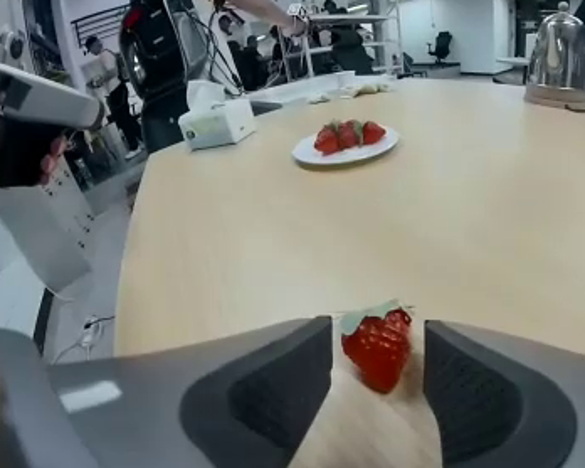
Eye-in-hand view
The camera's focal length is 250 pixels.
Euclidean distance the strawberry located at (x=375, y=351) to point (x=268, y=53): 498.9 centimetres
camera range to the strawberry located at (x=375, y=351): 10.9 centimetres
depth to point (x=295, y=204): 25.9 centimetres
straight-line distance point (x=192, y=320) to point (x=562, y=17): 76.8 centimetres
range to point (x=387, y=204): 21.1 centimetres
